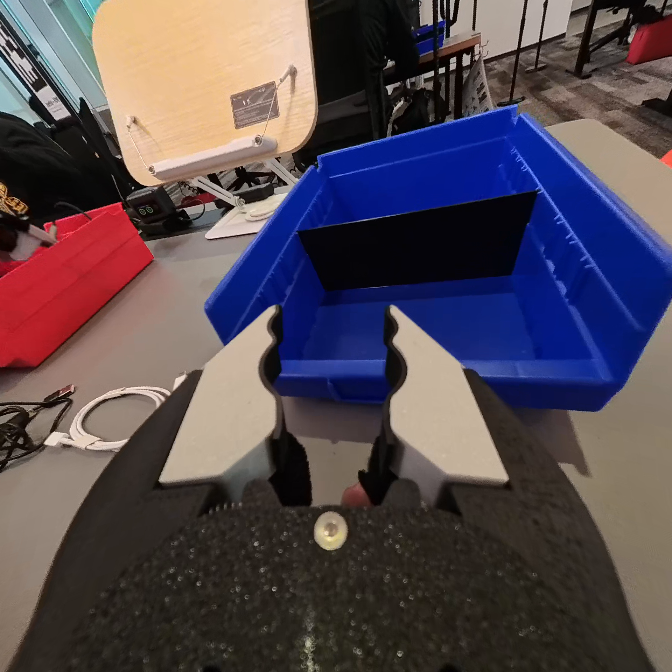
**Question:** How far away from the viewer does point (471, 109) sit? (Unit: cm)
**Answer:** I'd say 187.2 cm.

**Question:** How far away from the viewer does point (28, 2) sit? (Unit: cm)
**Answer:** I'd say 398.6 cm.

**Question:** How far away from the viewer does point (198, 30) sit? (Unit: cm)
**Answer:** I'd say 37.2 cm.

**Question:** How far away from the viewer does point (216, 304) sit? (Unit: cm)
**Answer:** I'd say 17.5 cm.

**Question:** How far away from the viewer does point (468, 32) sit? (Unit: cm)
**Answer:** I'd say 170.8 cm.

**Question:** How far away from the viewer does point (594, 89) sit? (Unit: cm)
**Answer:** I'd say 252.2 cm.

